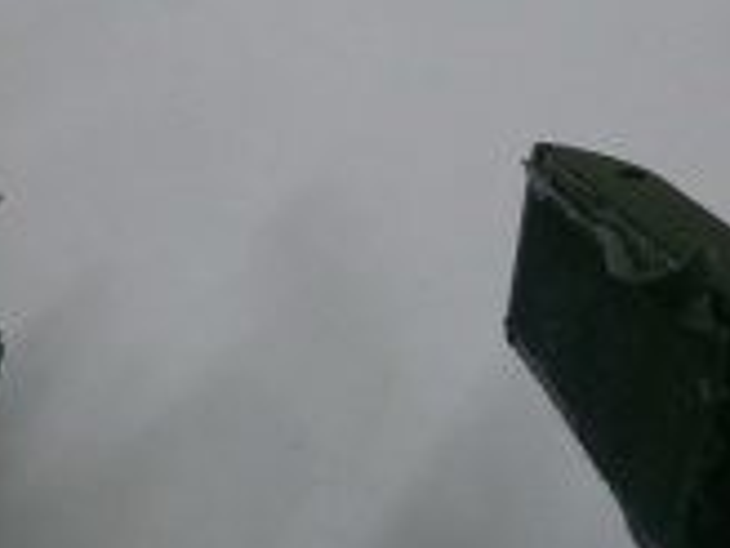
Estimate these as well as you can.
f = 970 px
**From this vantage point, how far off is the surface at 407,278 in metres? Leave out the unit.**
0.144

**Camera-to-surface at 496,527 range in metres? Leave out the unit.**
0.128

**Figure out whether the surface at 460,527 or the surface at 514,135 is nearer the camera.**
surface at 460,527

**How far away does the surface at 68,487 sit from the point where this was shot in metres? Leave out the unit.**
0.111

